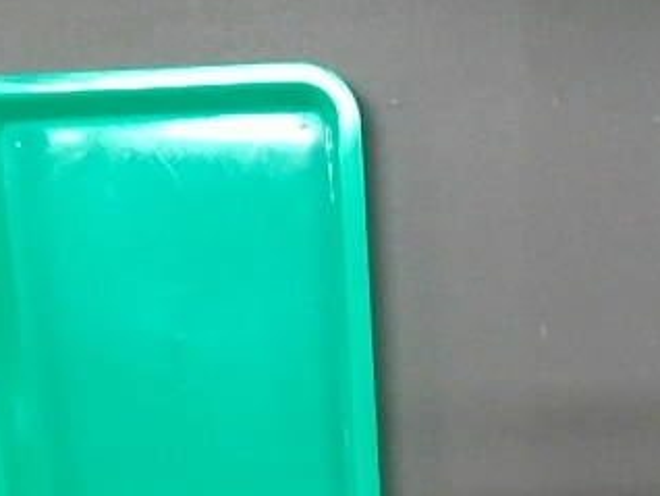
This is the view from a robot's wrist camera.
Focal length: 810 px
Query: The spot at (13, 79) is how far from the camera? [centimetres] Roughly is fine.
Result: 53 centimetres
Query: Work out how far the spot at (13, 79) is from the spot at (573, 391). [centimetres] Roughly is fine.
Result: 40 centimetres
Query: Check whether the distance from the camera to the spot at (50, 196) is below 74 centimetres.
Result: Yes
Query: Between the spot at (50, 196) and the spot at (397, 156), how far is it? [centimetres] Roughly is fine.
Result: 23 centimetres
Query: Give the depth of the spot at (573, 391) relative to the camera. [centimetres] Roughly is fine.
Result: 52 centimetres
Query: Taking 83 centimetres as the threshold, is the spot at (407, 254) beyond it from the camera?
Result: No
